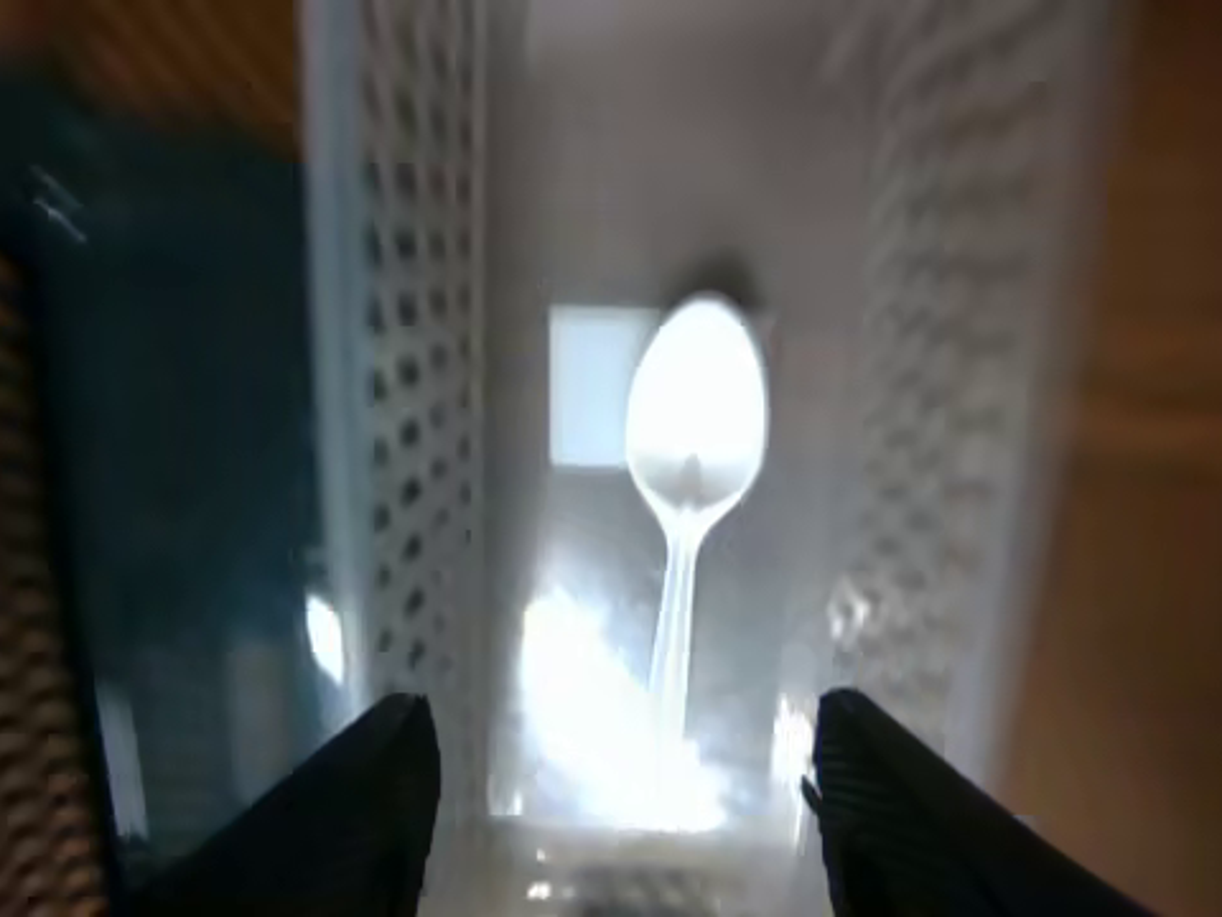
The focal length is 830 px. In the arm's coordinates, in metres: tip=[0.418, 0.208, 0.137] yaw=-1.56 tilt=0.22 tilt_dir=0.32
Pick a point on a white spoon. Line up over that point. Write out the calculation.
White spoon: pixel (696, 424)
Spot straight below the gripper: (649, 462)
Error right in the picture ≈ 0.013 m
Error up in the picture ≈ 0.012 m
Picture right, in the arm's axes = (cos(yaw), sin(yaw)) = (cos(-1.56), sin(-1.56)) = (0.011, -1.000)
Picture up, in the arm's axes = (-sin(yaw), cos(yaw)) = (1.000, 0.011)
Move = error right × picture right + error up × picture up = 0.013 × (0.011, -1.000) + 0.012 × (1.000, 0.011) = (0.012, -0.013) m
Goal = tip + move = (0.418, 0.208) + (0.012, -0.013) = (0.430, 0.195) m
Distance to move = √(0.012² + (-0.013)²) = 0.018 m
Lined up before the move (within 0.02 m)? 0.018 < 0.02, so yes
